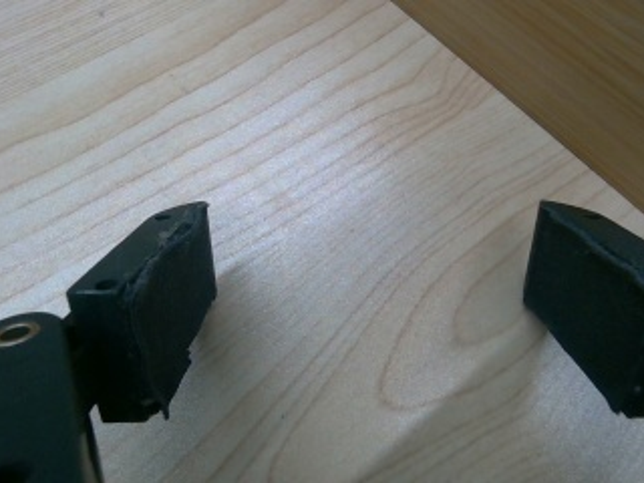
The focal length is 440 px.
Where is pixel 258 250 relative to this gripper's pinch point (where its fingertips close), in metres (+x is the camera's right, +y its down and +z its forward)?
(-0.025, 0.007, 0.001)

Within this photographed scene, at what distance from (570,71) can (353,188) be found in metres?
0.06

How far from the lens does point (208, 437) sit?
91 millimetres

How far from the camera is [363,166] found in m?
0.12

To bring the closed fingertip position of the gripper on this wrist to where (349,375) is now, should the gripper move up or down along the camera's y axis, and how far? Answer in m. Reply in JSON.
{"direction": "down", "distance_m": 0.034}

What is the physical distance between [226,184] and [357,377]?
0.06m

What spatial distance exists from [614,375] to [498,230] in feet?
0.15

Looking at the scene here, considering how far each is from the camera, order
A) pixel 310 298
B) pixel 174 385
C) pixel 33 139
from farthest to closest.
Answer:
pixel 33 139
pixel 310 298
pixel 174 385

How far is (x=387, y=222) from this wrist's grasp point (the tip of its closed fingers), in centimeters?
0.7

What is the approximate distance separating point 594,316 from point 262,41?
0.391ft

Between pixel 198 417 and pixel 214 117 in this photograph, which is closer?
pixel 198 417

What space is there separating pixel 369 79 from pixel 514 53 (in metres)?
0.04

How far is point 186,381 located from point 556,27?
11.7 cm

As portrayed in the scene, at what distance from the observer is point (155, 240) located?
78 millimetres

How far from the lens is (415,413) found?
0.299 feet

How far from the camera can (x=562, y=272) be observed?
80 millimetres

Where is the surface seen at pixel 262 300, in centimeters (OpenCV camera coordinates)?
(-1.4, 1.4, 10.3)

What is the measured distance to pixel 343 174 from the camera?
116 mm

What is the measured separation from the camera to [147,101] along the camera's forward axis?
0.422 ft

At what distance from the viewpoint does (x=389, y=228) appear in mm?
109

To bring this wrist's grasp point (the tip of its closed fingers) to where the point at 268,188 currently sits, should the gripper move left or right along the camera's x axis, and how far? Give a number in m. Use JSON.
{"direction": "left", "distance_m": 0.024}

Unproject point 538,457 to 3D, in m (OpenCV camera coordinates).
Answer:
(0.044, 0.044, 0.086)

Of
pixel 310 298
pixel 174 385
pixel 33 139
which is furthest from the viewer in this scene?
pixel 33 139

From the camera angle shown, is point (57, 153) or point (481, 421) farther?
point (57, 153)

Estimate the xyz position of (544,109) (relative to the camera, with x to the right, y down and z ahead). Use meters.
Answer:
(0.061, -0.036, 0.116)

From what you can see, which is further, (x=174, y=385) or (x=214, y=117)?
(x=214, y=117)

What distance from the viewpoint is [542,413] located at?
0.295 ft
